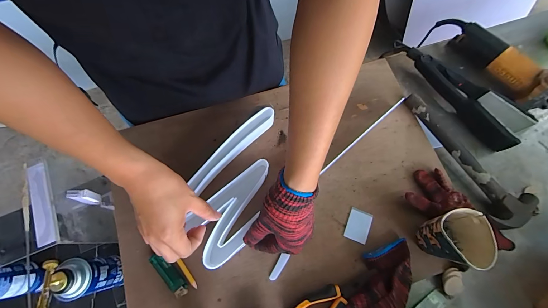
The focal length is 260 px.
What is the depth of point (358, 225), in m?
0.455
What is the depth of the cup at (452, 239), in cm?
40.3
